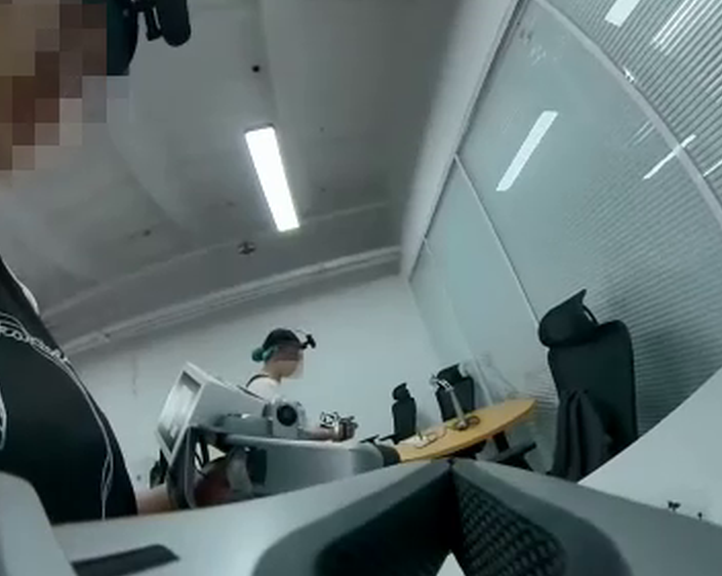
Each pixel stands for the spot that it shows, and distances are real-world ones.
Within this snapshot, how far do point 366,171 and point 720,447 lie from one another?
3.885 metres

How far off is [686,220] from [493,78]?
123.6 cm

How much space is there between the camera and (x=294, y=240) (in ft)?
13.539

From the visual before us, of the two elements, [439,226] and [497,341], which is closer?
[497,341]

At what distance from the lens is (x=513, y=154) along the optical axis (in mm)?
1386

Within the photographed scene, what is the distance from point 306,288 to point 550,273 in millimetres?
3293

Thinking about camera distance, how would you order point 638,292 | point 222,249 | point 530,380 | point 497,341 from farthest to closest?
1. point 222,249
2. point 497,341
3. point 530,380
4. point 638,292

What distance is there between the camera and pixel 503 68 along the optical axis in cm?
127.0

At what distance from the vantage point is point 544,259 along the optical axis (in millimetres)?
1346

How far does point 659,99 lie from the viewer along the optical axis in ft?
1.874

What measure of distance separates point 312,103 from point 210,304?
2478 millimetres

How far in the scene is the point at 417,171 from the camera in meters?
2.666

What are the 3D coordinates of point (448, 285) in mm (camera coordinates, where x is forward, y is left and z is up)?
(2739, -780, 25)

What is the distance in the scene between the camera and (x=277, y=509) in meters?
0.073

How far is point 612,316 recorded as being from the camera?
977 millimetres

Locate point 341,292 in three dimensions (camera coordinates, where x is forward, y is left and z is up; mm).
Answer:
(4147, 256, -52)

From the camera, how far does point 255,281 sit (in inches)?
145.16

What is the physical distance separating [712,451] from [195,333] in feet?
15.172

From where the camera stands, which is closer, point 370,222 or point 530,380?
point 530,380

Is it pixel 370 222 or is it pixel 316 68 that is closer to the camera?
pixel 316 68

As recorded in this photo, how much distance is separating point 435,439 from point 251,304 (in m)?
3.152

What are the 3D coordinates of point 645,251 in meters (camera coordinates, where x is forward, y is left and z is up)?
(0.766, -0.950, 0.151)

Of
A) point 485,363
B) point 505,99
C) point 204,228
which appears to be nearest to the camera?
point 505,99
